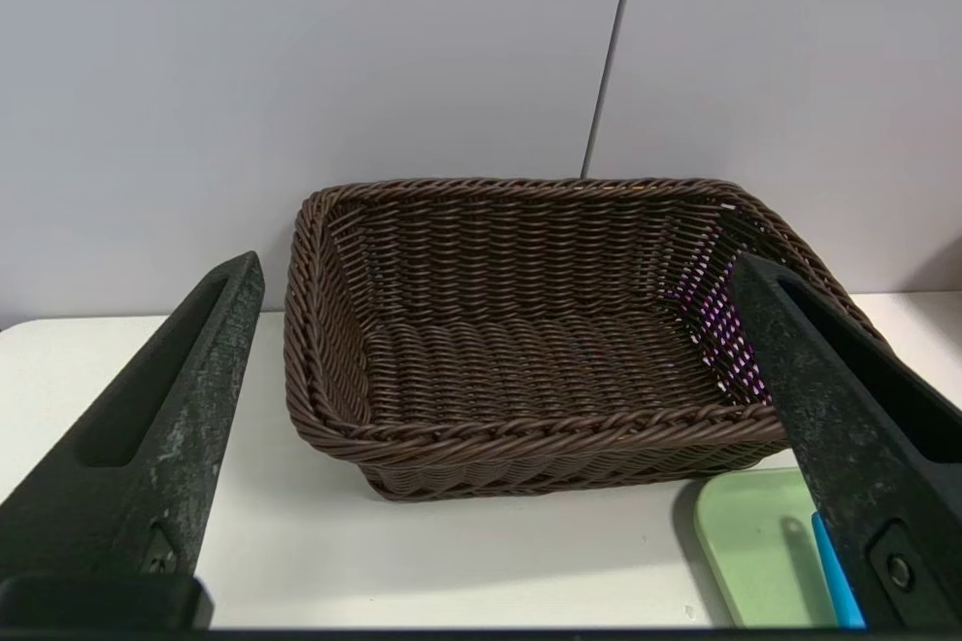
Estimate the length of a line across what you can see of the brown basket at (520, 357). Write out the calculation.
Real size ≈ 18.9 cm
Edge pixels: (580, 181), (580, 488)
Apparent size = 488 - 181 = 307 px
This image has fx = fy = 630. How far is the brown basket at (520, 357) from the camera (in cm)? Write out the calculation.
Distance from the camera = focal length × real size / apparent size = 630 × 18.9 / 307 = 38.8 cm
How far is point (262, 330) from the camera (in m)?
0.445
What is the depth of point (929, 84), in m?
0.398
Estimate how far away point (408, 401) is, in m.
0.387
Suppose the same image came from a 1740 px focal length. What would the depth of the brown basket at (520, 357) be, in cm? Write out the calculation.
Distance from the camera = focal length × real size / apparent size = 1740 × 18.9 / 307 = 107.1 cm
